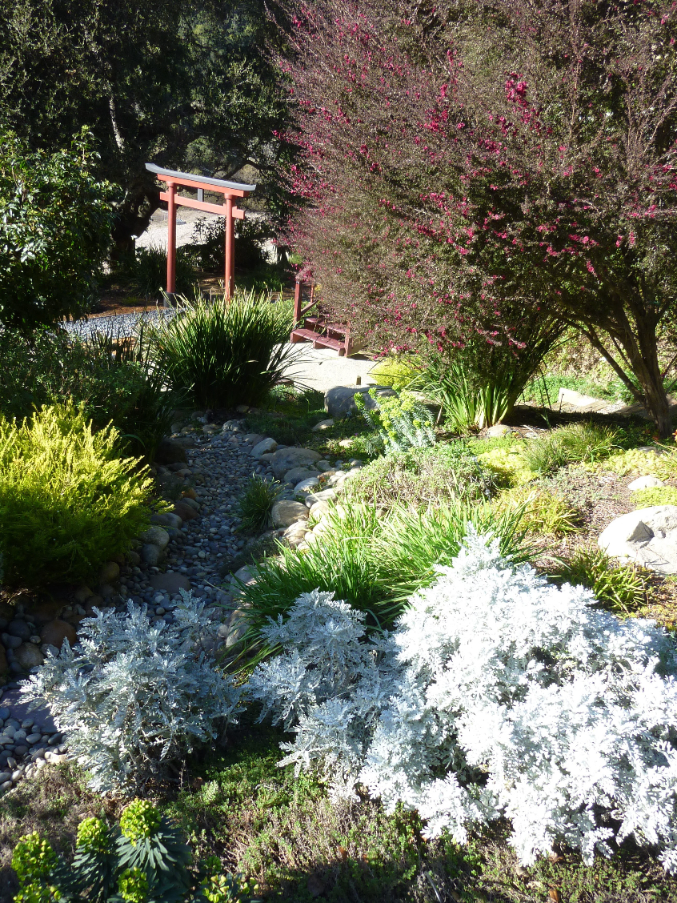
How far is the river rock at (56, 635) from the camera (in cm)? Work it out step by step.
Opposite edges: (40, 634), (76, 634)
Actual size ≈ 16.2 cm
Size in the image = 76 − 40 = 36 px
Focal length ≈ 740 px
Distance from the camera = focal length × actual size ÷ size in the image = 740 × 16.2 ÷ 36 = 333.0 cm
